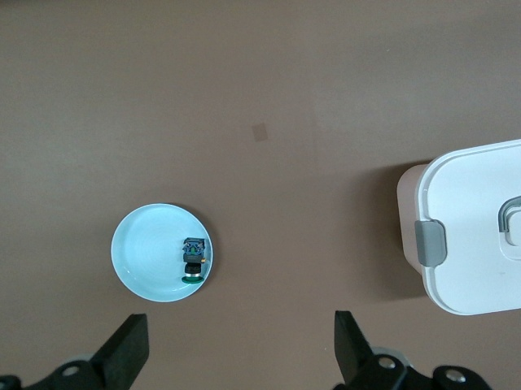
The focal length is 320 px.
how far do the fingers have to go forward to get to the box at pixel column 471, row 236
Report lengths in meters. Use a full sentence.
In the gripper's forward direction, the gap from the tips to the box at pixel column 471, row 236 measures 0.259 meters.

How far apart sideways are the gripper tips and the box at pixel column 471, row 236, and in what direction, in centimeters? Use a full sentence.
Measured left/right from the fingertips, the box at pixel column 471, row 236 sits 29.2 centimeters to the right.

